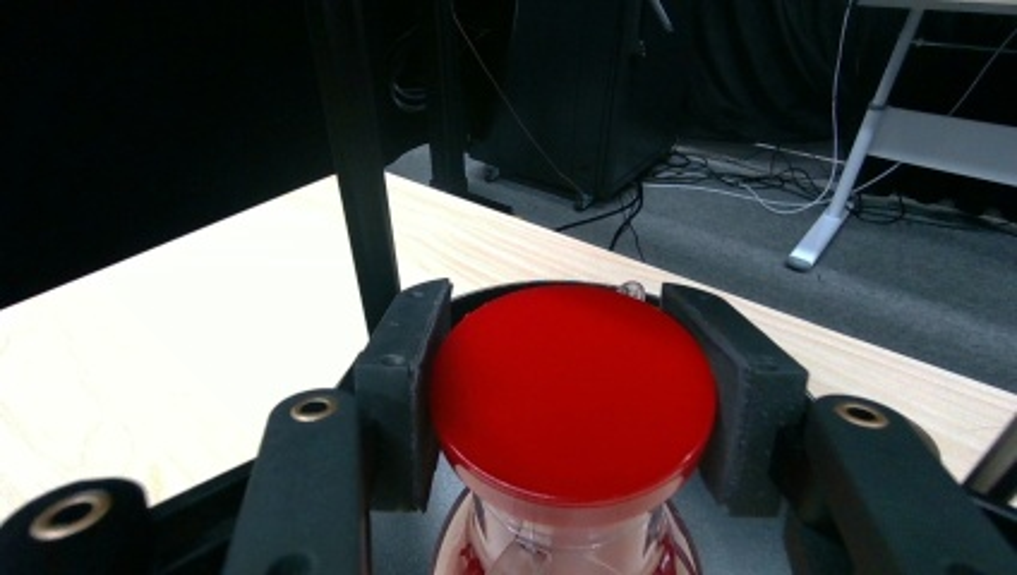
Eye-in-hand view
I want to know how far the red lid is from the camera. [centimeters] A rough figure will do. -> 7
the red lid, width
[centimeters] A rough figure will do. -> 4
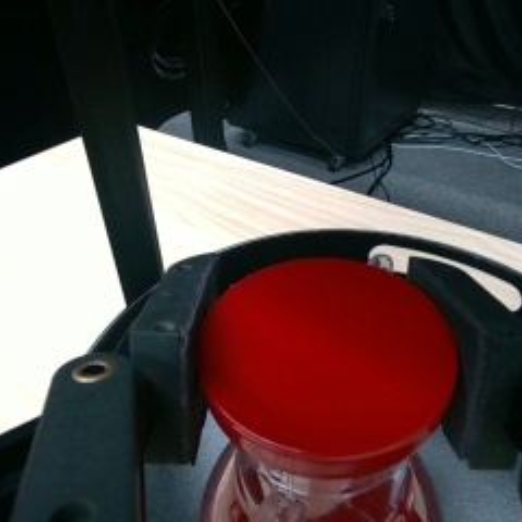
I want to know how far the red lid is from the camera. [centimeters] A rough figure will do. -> 7
